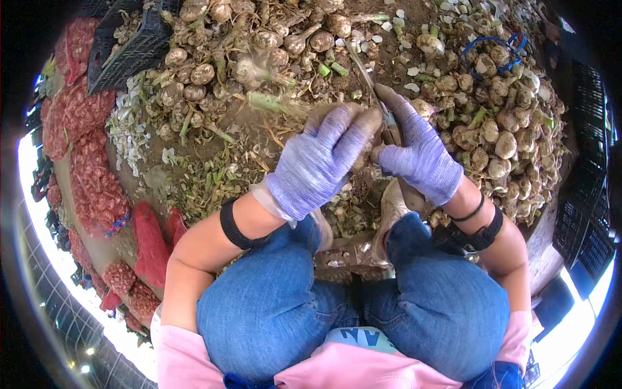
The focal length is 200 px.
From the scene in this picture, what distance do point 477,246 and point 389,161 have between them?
16.5cm

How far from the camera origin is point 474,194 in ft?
0.564

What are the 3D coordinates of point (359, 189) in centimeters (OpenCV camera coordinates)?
(10.7, -0.8, 52.7)

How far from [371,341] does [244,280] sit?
157 mm

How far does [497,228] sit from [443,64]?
40.0 cm

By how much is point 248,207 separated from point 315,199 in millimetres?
83

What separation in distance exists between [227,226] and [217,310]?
0.107 meters

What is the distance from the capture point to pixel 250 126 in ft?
1.571

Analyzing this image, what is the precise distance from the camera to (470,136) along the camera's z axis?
0.334 meters

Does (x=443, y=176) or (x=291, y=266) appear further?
(x=291, y=266)

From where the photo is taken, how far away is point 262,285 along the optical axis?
0.585 feet

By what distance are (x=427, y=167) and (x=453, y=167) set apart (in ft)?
0.113

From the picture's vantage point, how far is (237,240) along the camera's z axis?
0.227 m

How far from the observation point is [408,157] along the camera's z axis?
0.578 ft

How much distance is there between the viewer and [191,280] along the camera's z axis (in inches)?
7.62

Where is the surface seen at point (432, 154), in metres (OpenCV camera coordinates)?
(0.112, -0.038, 0.173)

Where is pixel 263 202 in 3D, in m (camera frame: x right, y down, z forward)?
(-0.063, 0.011, 0.216)

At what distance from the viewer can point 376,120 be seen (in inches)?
7.02

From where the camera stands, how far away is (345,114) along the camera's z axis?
17.6 centimetres
